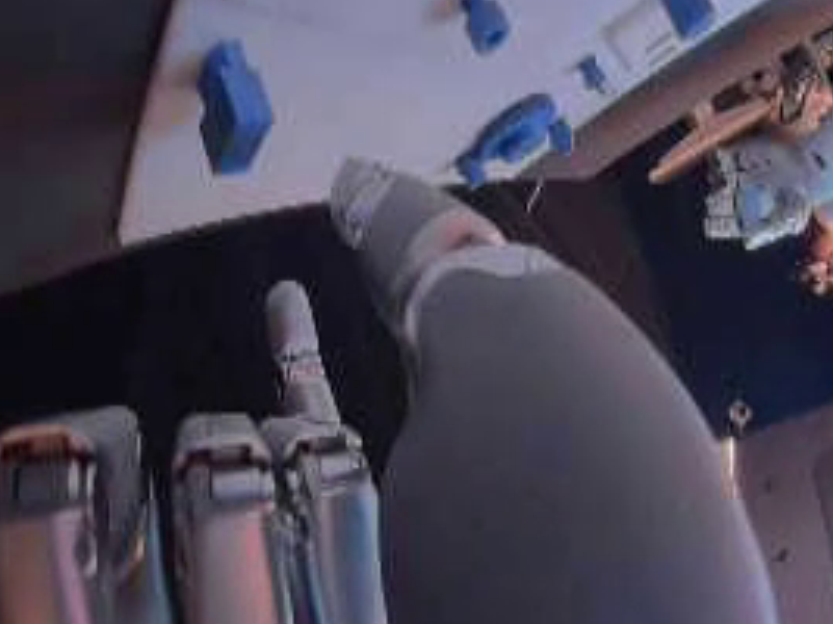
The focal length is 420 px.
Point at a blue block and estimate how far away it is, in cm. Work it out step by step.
Position in the image: (235, 110)
Endpoints: (231, 41), (240, 172)
Apparent size = sqrt((240 - 231)^2 + (172 - 41)^2) = 131 px
Real size ≈ 3.1 cm
Depth = focal length * real size / apparent size = 420 * 3.1 / 131 = 9.9 cm
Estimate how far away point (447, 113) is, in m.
0.214
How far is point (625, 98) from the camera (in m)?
0.350
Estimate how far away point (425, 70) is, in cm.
16.1
